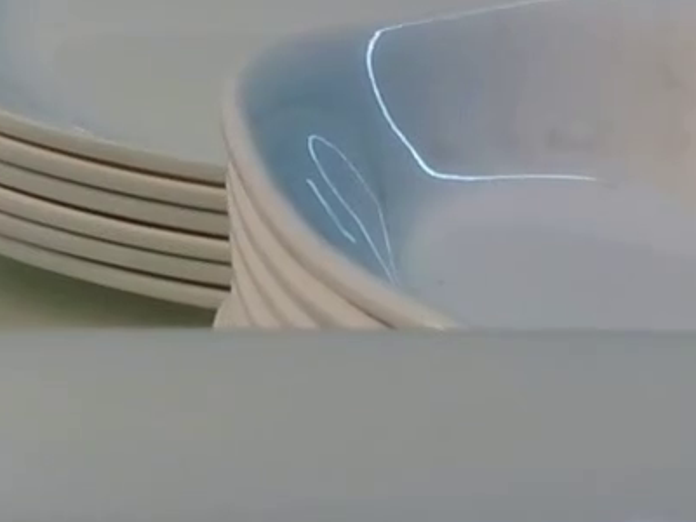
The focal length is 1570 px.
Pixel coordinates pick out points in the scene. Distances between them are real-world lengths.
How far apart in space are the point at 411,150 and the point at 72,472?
0.182 meters

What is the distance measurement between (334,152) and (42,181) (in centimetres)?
9.3

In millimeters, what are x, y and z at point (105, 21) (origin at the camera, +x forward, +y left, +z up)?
(421, 65, 65)

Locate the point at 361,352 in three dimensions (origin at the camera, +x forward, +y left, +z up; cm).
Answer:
(13.7, -0.1, -0.8)

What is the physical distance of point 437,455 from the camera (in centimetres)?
12.8

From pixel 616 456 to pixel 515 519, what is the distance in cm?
1.2

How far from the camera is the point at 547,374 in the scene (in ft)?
0.451

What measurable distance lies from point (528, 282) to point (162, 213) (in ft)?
0.316

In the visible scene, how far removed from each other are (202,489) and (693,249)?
7.50 inches

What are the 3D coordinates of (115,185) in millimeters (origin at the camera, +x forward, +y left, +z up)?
(345, 51, 17)

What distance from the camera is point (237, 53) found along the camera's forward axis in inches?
16.46

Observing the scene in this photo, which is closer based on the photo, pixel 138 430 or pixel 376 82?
pixel 138 430

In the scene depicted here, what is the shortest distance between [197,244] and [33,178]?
1.57 inches

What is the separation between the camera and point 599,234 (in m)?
0.298

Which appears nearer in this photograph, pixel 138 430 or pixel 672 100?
pixel 138 430

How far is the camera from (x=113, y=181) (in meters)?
0.345

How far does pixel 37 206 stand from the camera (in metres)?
0.352

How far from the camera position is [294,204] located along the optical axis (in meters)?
0.255

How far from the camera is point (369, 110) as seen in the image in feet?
0.967

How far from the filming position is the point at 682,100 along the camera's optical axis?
31.2 centimetres
